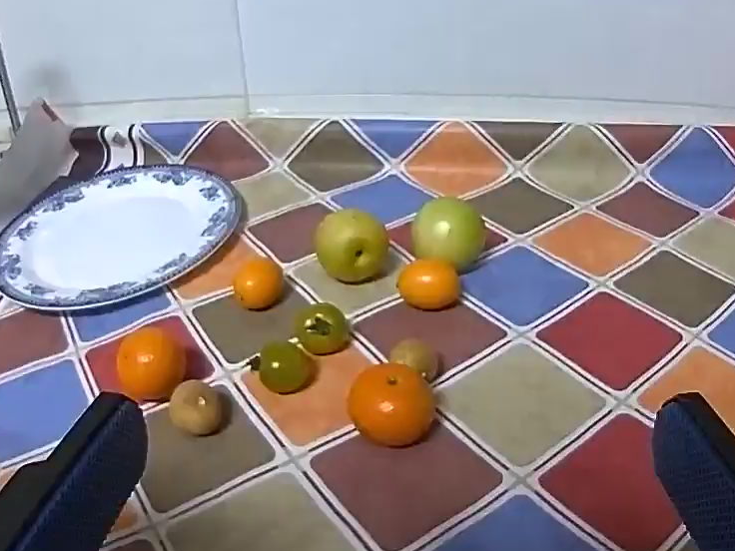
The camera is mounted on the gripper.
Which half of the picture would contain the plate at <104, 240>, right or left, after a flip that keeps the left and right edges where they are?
Left.

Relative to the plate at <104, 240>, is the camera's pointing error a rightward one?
Yes.

